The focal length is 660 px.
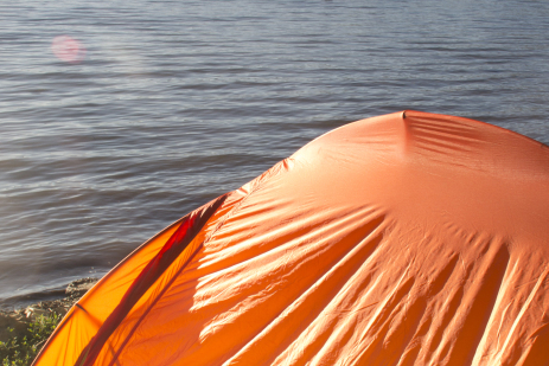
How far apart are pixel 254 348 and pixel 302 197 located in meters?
0.92

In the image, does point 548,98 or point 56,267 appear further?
point 548,98

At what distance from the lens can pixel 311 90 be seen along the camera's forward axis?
19766 mm

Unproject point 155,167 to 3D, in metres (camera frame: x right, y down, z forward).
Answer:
(-2.19, -0.28, 12.32)

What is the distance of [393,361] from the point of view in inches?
110

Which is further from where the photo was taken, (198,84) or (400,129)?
(198,84)

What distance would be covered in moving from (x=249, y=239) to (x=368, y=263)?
0.77m

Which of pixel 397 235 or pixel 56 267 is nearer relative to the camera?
pixel 397 235

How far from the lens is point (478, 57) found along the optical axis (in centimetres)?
2674

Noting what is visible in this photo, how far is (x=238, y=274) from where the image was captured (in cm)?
347

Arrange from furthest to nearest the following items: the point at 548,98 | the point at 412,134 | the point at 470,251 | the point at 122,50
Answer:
the point at 122,50 → the point at 548,98 → the point at 412,134 → the point at 470,251

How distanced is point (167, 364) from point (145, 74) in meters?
19.7

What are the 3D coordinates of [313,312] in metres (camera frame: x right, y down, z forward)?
(0.19, 0.61, 3.09)

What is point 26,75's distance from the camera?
2148 centimetres

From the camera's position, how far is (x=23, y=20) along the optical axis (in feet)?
126

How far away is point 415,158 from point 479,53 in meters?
26.1

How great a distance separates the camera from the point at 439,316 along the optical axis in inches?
112

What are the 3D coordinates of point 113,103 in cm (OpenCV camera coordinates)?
(-422, -209, 1753)

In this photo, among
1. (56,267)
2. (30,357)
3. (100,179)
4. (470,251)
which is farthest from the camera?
(100,179)

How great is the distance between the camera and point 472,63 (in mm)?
25172

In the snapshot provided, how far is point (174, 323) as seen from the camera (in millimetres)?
3441

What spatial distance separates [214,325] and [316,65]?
71.1 feet

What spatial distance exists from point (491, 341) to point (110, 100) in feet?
53.8
